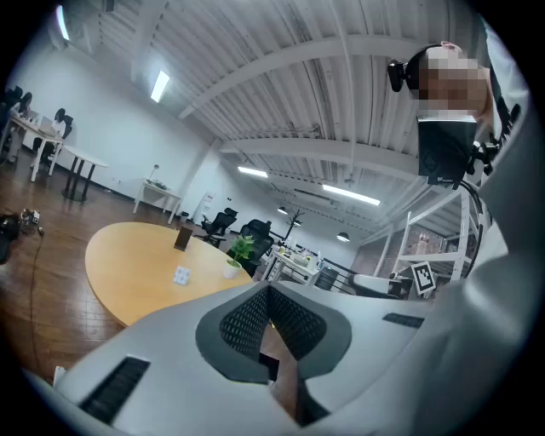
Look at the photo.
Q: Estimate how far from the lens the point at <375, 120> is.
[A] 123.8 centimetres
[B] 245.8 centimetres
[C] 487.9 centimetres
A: [A]
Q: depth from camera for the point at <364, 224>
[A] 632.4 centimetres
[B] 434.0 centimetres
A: [B]
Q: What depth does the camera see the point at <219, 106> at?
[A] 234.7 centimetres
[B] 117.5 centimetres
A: [A]
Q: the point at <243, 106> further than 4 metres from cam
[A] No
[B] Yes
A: [A]
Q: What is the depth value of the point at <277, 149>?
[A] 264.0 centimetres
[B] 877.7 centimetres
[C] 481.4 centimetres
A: [A]
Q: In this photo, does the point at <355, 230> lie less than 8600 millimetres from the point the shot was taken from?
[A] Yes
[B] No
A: [A]
